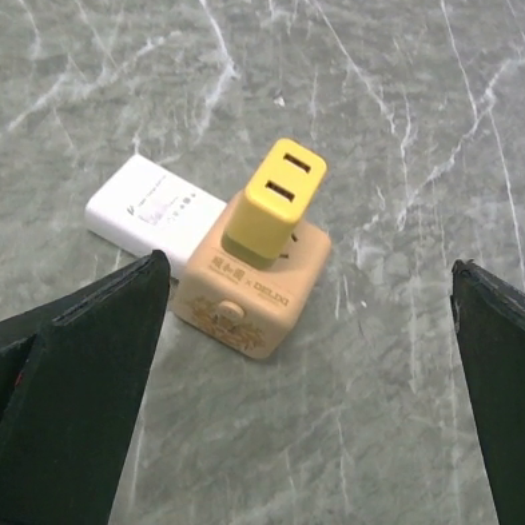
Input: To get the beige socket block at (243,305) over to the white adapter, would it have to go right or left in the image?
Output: left
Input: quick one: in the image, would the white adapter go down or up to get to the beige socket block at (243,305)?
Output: down
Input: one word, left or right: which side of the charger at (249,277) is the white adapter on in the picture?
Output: left
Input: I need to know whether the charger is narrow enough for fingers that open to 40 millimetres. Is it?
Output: no
